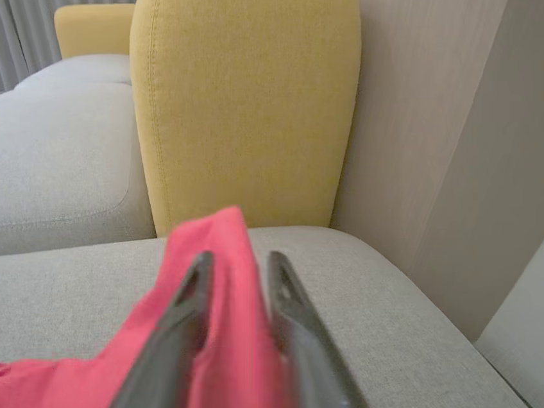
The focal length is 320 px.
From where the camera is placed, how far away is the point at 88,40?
2242 mm

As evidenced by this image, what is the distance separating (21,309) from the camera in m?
0.243

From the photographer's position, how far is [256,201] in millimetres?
496

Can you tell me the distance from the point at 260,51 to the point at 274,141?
4.45 inches

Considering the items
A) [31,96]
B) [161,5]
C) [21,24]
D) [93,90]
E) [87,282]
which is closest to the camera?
[87,282]

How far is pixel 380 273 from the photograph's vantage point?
1.180 ft

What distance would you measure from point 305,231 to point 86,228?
0.344 metres

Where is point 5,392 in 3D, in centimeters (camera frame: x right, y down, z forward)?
(-13.6, 9.6, 13.7)

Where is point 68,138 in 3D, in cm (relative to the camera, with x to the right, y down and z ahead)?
(-45.1, -14.6, 67.2)

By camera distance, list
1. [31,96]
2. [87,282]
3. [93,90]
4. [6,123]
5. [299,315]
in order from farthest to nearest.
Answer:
[93,90] → [31,96] → [6,123] → [87,282] → [299,315]

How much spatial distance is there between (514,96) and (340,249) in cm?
23.2

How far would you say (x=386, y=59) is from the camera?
428 mm

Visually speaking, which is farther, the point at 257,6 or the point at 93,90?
the point at 93,90

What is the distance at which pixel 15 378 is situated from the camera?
142 mm

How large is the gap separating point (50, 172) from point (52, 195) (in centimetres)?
7.7

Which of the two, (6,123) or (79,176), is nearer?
(79,176)

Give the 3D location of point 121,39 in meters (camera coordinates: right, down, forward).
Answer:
(-1.079, -1.183, 2.271)

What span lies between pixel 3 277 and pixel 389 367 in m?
0.363

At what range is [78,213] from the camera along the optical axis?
0.476 metres

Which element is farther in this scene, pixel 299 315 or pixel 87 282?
pixel 87 282

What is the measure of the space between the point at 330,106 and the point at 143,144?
0.266 m

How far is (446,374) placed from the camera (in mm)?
245

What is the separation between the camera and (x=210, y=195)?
46.7 centimetres
